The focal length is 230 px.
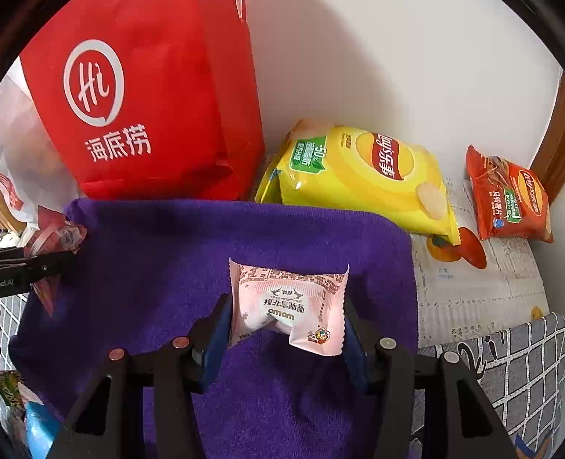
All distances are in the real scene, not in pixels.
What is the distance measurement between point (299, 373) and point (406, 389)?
0.277ft

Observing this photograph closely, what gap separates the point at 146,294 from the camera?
6.03 inches

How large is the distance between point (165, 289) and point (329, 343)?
0.131m

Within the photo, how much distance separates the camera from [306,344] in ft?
0.287

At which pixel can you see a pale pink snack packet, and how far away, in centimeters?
(287, 304), 9.6 centimeters

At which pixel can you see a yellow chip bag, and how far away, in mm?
(364, 176), 176 mm

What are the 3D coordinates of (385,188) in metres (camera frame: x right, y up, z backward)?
(0.085, 0.034, -0.172)

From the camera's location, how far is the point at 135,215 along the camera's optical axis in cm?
17.8

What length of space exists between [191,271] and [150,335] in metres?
0.060

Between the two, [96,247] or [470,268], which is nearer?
[470,268]

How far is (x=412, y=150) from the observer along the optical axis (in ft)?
0.643

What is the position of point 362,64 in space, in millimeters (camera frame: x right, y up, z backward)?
(83, 178, -183)

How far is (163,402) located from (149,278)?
145 mm

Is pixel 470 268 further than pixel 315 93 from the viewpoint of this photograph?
No

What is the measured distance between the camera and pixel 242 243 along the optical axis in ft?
0.561

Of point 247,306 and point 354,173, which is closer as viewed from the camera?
point 247,306

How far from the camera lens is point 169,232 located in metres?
0.179

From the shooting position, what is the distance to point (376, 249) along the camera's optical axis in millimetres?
142

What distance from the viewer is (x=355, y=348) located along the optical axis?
0.070 meters

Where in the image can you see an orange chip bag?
(507, 201)
